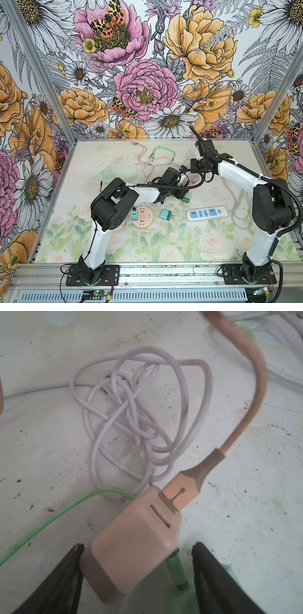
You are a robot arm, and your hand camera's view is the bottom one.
Is the pink adapter at x=134, y=541 less than 13 centimetres from the camera?
yes
What's the distance from my viewpoint to the green connector at x=176, y=570? Don't use digits.
ten centimetres
Pick the nearer of the pink plug at x=178, y=494 and pixel x=160, y=467.
the pink plug at x=178, y=494
Quick check: how far is pixel x=298, y=575 from the green connector at x=176, y=570? Don't use digits.
ten centimetres
How much distance lies between the pink adapter at x=134, y=541 and the pink plug at x=178, y=494, point to point? Don't use digits.
three centimetres
